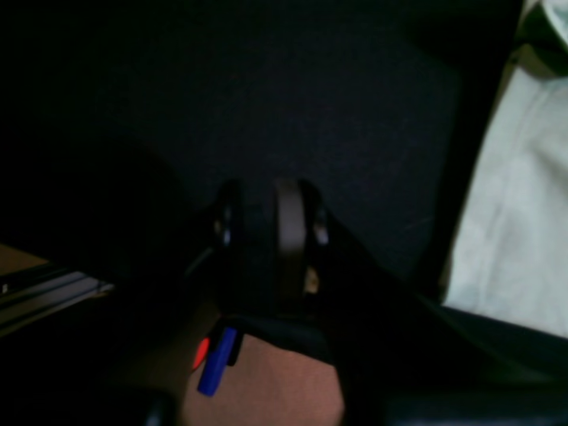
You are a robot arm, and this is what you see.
(1) How far away does pixel x=47, y=102 sit from the point where this was shot? (Unit: centimeters)
Solution: Pixel x=47, y=102 sits 26.3 centimeters from the camera.
(2) Distance from camera to pixel x=236, y=394 minus distance to pixel x=156, y=28: what is it? (Unit: centimeters)
Solution: Depth-wise, pixel x=236, y=394 exceeds pixel x=156, y=28 by 89.8 centimeters.
(3) i need the depth for pixel x=439, y=71
(Unit: centimeters)
Solution: Pixel x=439, y=71 sits 17.9 centimeters from the camera.
(4) Which is at less depth: pixel x=566, y=183 or pixel x=242, y=382?
Solution: In the depth comparison of pixel x=566, y=183 and pixel x=242, y=382, the closer one is pixel x=566, y=183.
(5) How far is pixel x=396, y=200 from where the picture was taken? (Unit: centimeters)
Solution: The range from the camera to pixel x=396, y=200 is 19.4 centimeters.
